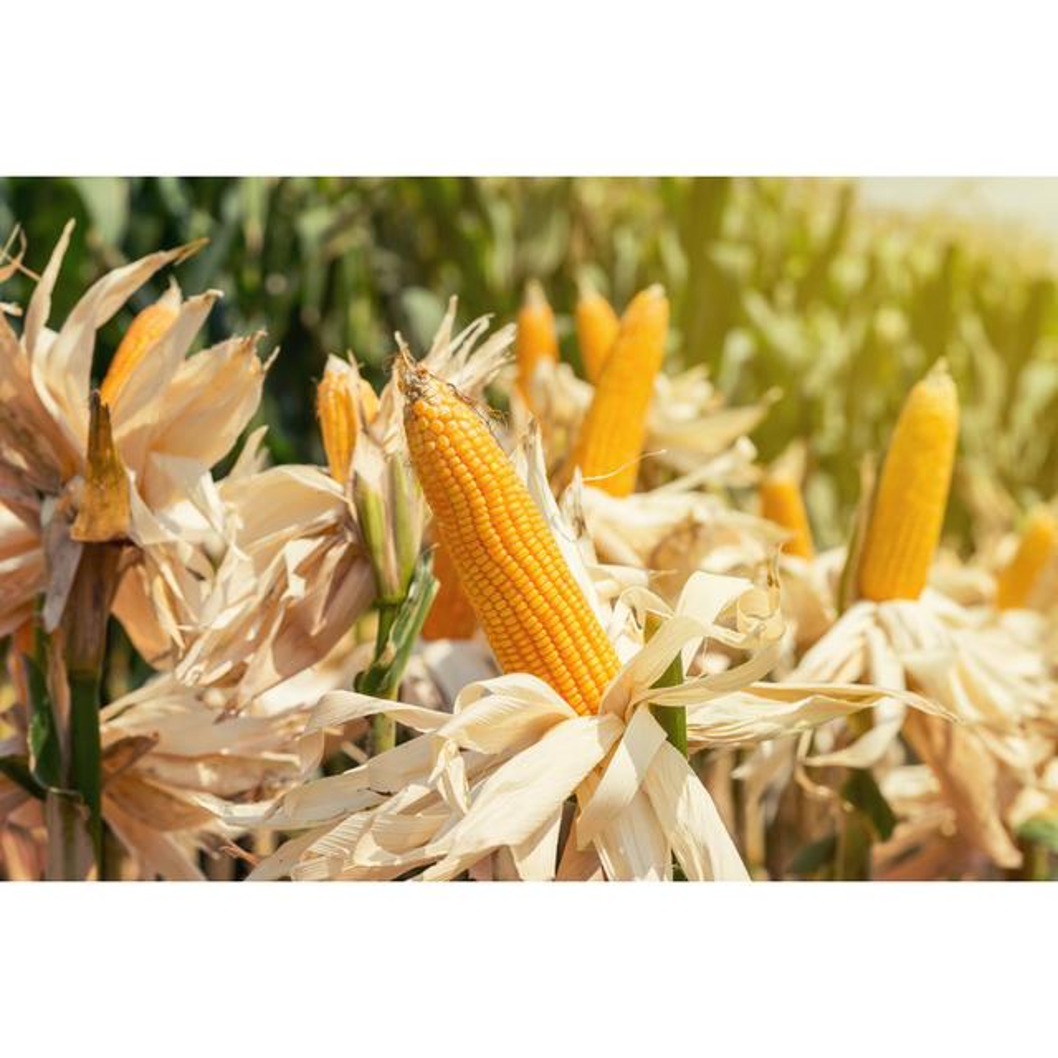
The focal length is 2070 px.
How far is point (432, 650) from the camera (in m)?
1.218
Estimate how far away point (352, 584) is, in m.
1.060
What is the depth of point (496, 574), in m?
0.904
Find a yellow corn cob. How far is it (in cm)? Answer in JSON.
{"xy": [503, 546], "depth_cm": 89.9}
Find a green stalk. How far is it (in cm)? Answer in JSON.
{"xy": [86, 676], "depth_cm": 109.2}
